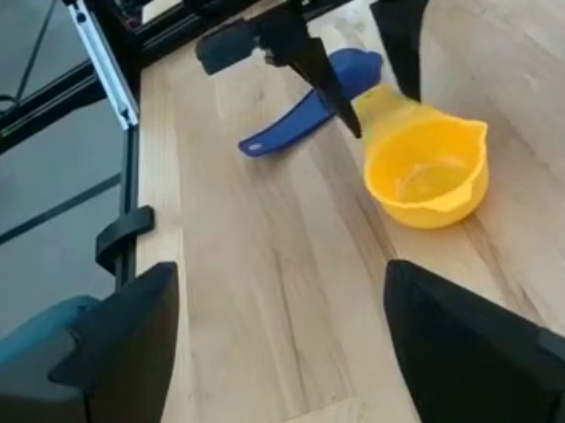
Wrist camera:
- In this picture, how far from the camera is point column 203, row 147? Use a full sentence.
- The range from the camera to point column 203, row 147 is 45.0 centimetres.
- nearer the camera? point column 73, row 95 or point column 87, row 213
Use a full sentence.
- Comparing point column 73, row 95 and point column 87, row 213, the smaller distance from the camera belongs to point column 73, row 95.
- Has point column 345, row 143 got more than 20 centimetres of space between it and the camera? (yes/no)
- Yes.
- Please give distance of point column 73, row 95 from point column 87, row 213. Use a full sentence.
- A straight line from point column 73, row 95 to point column 87, row 213 would be 143.7 centimetres long.
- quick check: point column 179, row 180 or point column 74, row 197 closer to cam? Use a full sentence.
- In this photo, of point column 179, row 180 and point column 74, row 197, the one closer to the camera is point column 179, row 180.
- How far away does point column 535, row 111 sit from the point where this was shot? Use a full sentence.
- The estimated depth of point column 535, row 111 from the camera is 32.2 centimetres.
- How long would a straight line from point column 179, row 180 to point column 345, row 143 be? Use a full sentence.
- Measured point to point, point column 179, row 180 and point column 345, row 143 are 14.6 centimetres apart.
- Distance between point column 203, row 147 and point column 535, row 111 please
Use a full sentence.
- Point column 203, row 147 and point column 535, row 111 are 25.3 centimetres apart.
